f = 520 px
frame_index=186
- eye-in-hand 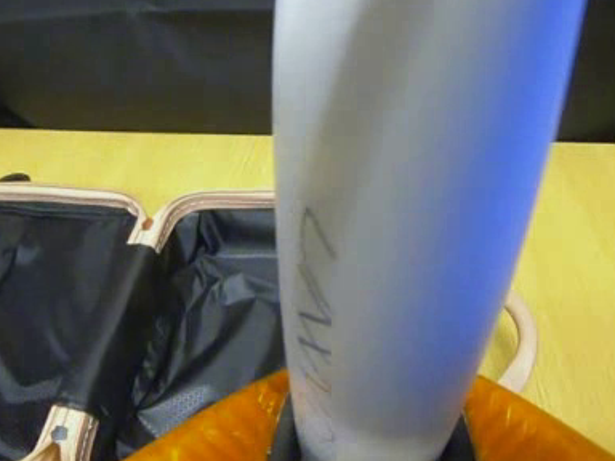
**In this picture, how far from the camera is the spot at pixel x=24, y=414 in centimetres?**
28.0cm

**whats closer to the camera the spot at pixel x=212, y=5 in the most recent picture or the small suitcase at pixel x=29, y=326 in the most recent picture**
the small suitcase at pixel x=29, y=326 in the most recent picture

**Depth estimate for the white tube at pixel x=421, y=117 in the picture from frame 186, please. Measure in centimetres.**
5.2cm

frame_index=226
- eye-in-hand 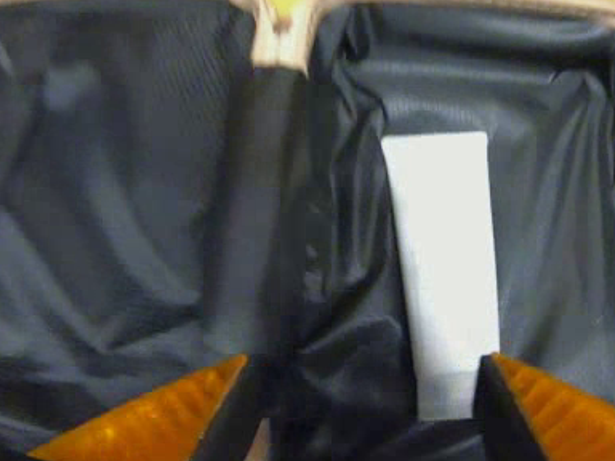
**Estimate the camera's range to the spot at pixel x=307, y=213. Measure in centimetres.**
21.5cm

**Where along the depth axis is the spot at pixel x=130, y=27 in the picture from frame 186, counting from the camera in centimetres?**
50.9cm

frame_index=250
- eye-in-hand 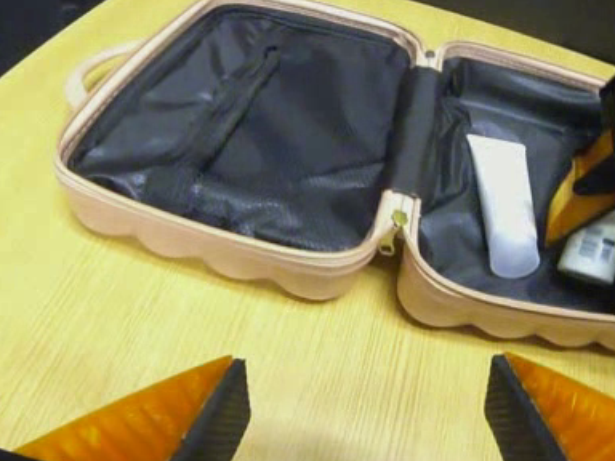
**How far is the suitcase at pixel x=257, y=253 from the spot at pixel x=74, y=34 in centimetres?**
35.3cm

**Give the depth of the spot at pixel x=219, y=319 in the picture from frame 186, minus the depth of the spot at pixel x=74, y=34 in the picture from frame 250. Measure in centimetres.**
-7.1cm

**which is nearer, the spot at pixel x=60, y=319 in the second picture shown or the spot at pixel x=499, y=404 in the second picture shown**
the spot at pixel x=499, y=404 in the second picture shown

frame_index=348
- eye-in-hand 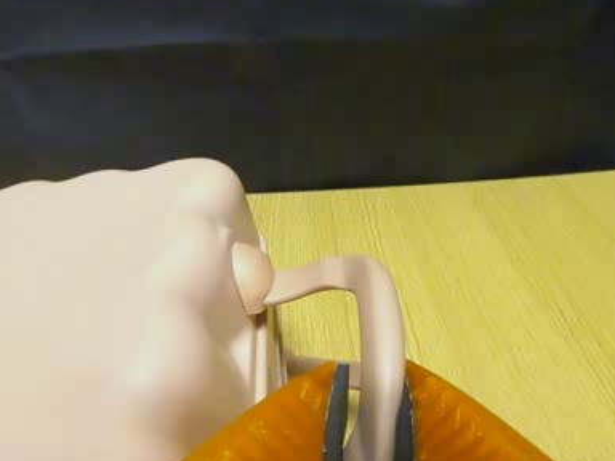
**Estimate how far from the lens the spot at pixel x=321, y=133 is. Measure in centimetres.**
45.1cm

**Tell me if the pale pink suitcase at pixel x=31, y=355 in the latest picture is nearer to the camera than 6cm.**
no

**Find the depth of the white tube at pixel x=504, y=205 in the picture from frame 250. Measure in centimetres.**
35.4cm

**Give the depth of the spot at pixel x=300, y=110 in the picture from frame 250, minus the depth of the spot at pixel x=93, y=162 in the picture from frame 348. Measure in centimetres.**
-7.9cm

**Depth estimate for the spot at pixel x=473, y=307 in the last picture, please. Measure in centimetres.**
34.3cm

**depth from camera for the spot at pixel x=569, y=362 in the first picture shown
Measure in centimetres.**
34.6cm

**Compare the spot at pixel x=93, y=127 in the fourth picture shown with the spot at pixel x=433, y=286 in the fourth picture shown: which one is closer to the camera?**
the spot at pixel x=433, y=286 in the fourth picture shown

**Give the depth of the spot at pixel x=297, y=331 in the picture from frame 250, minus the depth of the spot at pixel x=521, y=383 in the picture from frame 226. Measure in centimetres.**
18.1cm

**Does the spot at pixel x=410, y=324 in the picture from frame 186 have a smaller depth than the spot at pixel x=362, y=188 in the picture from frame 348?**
yes

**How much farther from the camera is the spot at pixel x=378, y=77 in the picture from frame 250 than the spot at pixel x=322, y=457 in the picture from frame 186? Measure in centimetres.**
30.2cm

